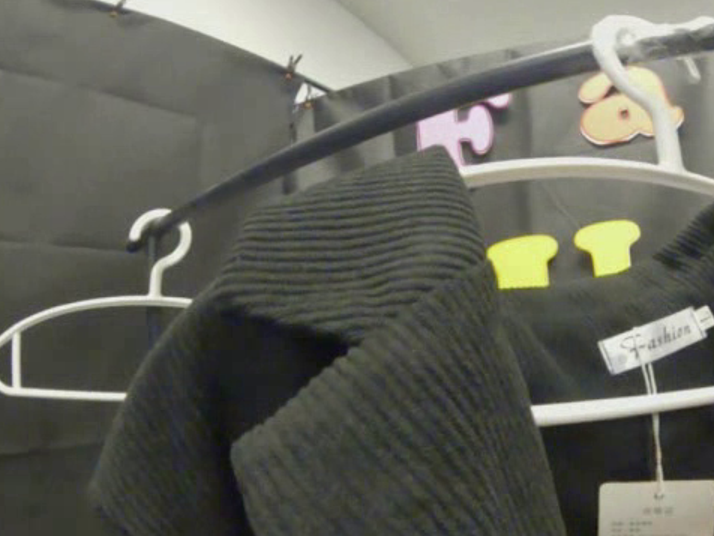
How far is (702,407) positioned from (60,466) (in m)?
0.964

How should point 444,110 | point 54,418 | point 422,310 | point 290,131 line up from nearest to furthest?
1. point 422,310
2. point 444,110
3. point 54,418
4. point 290,131

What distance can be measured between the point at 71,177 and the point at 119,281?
0.914 feet

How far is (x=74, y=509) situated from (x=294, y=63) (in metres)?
1.574

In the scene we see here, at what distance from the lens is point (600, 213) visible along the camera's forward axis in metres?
0.868

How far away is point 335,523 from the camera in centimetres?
7.6

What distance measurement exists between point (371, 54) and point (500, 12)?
0.777 meters

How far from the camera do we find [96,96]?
3.178 feet

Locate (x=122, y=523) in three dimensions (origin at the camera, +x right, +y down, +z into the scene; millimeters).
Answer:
(-75, 80, 111)

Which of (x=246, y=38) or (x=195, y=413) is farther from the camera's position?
(x=246, y=38)

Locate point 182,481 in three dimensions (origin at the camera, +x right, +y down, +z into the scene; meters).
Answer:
(-0.054, 0.067, 0.120)

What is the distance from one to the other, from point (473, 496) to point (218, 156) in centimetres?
127.3

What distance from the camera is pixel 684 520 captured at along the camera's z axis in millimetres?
133

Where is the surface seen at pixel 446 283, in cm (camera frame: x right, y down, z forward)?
(2.1, 0.4, 11.0)

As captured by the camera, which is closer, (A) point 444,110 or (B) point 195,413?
(B) point 195,413

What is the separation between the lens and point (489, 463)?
85 millimetres

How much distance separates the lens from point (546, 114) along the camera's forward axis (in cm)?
102.6

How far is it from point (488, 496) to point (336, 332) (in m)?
0.051

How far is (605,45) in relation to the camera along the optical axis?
0.176 meters

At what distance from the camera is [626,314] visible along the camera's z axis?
17.0 cm

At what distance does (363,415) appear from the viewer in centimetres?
8.9

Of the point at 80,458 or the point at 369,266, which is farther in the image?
the point at 80,458

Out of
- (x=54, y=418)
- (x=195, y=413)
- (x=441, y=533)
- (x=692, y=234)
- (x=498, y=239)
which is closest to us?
(x=441, y=533)
